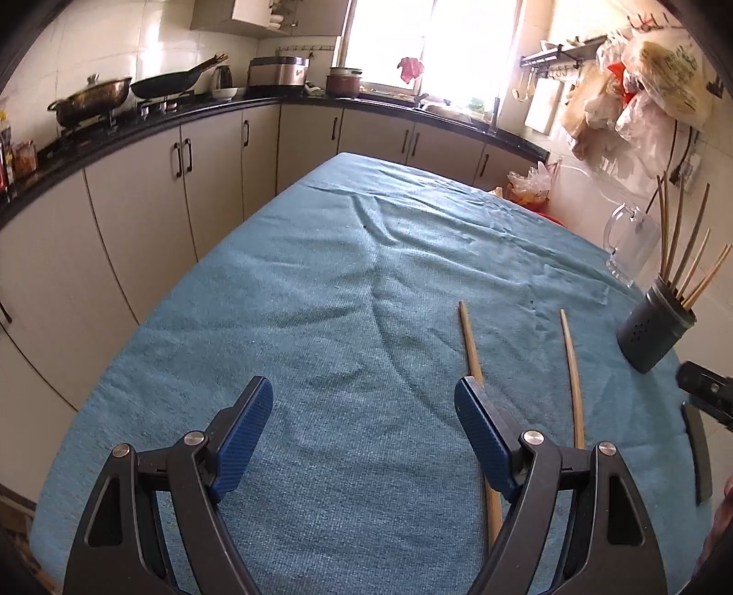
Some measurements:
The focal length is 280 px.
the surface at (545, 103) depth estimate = 1.02 metres
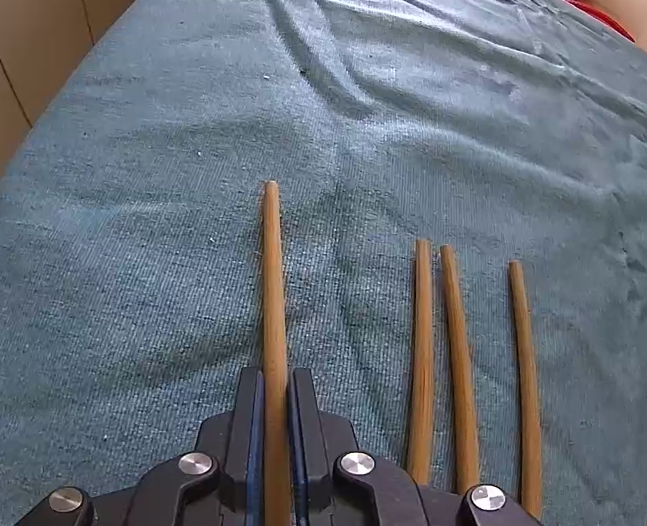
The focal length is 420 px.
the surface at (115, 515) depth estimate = 0.06 metres
